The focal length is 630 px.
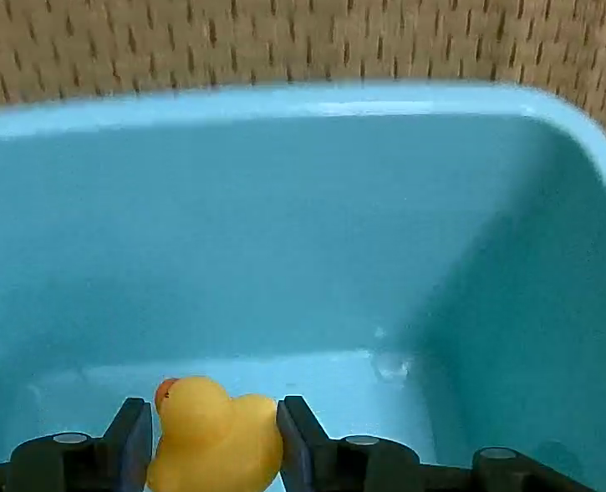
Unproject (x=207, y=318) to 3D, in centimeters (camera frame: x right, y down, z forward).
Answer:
(-4.1, 3.1, 26.6)

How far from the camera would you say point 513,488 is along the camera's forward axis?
8.2 centimetres

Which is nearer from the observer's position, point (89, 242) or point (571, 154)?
point (571, 154)

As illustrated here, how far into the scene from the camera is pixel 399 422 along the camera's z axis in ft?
0.951

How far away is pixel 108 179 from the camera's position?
0.635 ft

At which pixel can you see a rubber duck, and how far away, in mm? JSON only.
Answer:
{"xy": [216, 441], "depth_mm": 125}

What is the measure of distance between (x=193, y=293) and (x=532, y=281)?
13.3 cm

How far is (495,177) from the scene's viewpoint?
0.213 m

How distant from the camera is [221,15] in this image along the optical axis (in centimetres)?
25.2

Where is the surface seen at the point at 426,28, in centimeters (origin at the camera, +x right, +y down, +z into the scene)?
(5.9, -9.9, 27.2)

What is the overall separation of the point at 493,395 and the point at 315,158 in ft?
0.430

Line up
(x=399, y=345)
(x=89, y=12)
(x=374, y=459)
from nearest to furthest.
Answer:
(x=374, y=459) < (x=89, y=12) < (x=399, y=345)

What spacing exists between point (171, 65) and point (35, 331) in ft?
0.433

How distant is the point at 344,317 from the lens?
0.915ft

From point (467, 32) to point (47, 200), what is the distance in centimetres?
20.1

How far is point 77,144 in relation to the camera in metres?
0.182

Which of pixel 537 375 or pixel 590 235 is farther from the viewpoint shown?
pixel 537 375

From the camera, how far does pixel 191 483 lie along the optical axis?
127 mm
